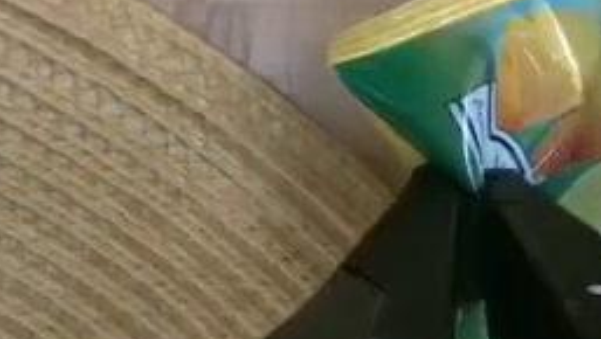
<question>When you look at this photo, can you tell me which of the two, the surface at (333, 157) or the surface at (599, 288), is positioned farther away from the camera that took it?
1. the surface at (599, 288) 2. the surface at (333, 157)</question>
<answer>2</answer>
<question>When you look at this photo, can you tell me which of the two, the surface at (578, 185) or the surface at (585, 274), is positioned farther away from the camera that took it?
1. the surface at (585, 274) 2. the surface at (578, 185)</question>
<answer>2</answer>
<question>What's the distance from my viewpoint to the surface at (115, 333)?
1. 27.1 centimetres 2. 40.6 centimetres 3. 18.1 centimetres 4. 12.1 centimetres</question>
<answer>4</answer>
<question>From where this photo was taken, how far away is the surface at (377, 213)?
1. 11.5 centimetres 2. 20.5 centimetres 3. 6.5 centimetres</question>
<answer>1</answer>
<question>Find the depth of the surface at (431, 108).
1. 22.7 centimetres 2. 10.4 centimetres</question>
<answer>2</answer>
